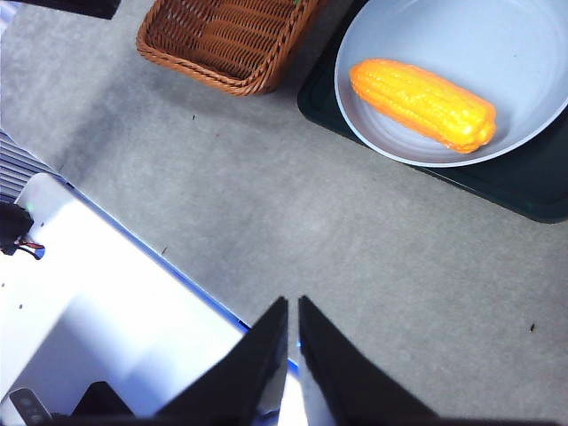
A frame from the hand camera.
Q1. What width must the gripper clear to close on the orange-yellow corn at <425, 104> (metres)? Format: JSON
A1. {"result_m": 0.047}

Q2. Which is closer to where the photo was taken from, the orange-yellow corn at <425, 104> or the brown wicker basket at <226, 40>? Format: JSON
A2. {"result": "orange-yellow corn"}

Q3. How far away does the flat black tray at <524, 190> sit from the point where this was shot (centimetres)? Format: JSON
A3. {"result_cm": 30.9}

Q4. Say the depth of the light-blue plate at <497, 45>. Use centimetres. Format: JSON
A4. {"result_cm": 34.3}

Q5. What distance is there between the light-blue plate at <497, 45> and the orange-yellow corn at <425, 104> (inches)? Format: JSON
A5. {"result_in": 3.8}

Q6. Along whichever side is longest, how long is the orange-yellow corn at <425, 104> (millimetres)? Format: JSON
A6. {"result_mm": 135}

